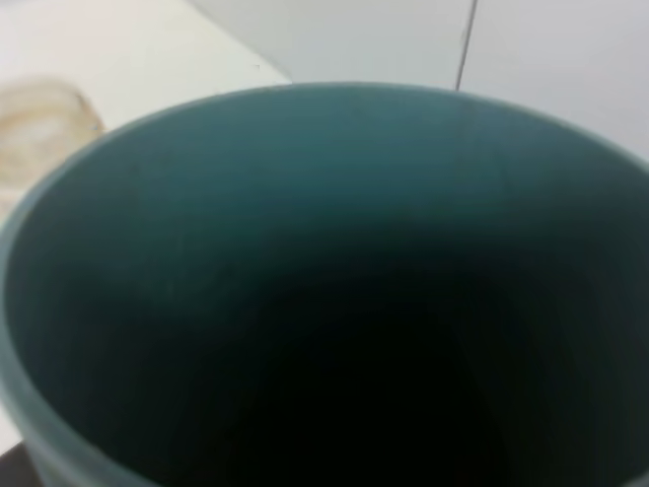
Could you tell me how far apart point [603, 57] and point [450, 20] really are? Around 8.2 cm.
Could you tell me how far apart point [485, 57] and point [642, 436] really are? Around 27.8 cm.
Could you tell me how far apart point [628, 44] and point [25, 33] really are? Around 40.5 cm.
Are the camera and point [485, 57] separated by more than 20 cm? Yes.
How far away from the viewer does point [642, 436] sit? Around 8.9 cm.
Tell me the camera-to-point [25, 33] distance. Around 45.6 cm.
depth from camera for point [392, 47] Around 36.2 cm.
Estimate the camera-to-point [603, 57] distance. Around 28.8 cm.
